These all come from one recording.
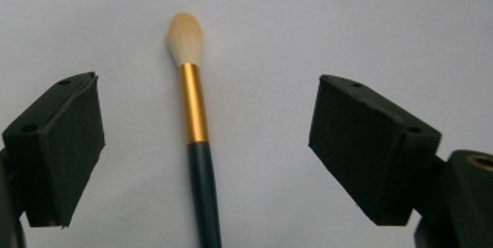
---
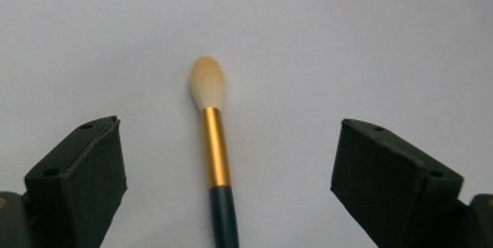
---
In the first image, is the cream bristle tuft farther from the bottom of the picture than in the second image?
yes
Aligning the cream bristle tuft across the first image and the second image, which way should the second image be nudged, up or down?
up
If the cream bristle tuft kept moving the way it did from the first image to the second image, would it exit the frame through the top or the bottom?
the bottom
